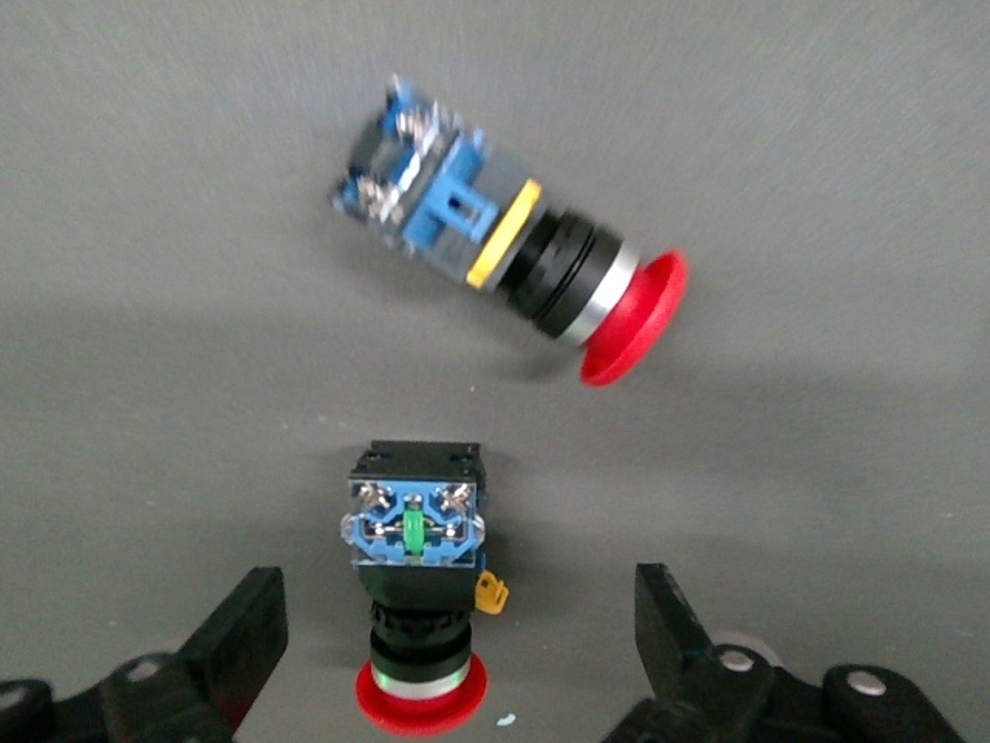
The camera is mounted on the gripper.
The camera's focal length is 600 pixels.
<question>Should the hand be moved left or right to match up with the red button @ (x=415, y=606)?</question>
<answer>left</answer>
